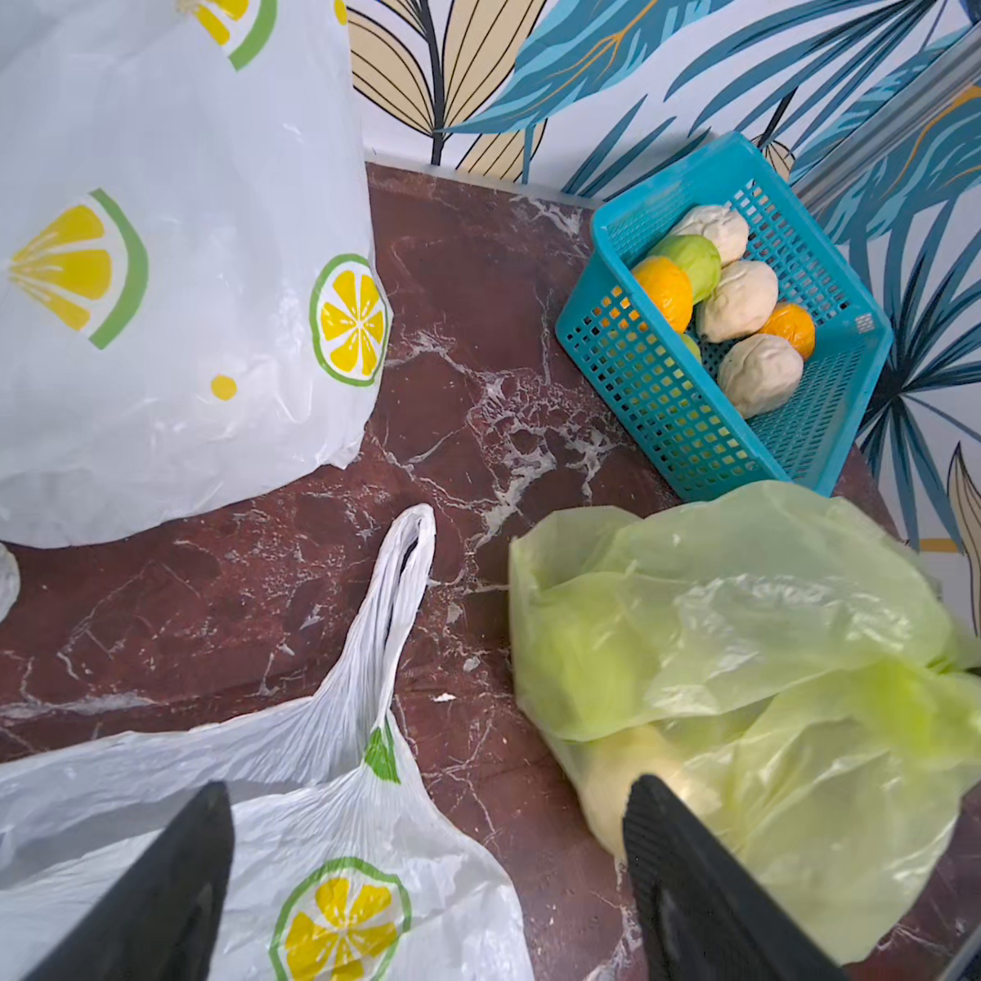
How far are the tips of the gripper jaws from the basket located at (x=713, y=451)? Answer in cm. Leave out the unit.
40.8
For alignment with the green bag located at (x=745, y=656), what lateral step should the arm take? Answer in cm. Leave out the unit. Positive means right.
+15.0
How far in front of the end effector tip, along its axis, is the green bag? Answer in cm. Leave out the unit.
13.7
